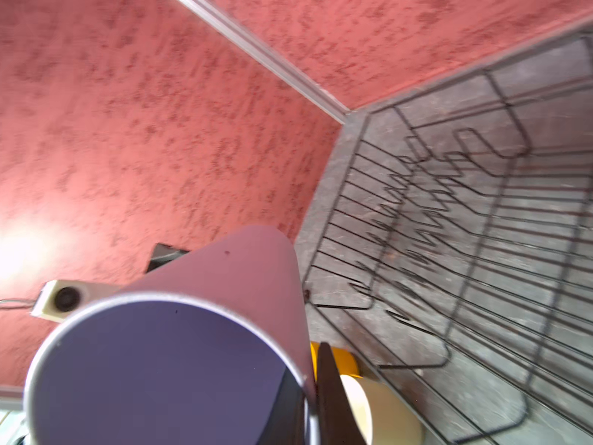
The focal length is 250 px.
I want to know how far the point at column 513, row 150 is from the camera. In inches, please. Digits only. 13
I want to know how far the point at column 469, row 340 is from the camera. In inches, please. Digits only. 11
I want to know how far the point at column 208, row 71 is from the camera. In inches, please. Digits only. 27
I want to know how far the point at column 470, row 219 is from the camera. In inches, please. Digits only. 13
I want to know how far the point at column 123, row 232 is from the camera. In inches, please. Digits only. 27
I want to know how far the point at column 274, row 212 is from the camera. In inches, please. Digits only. 33
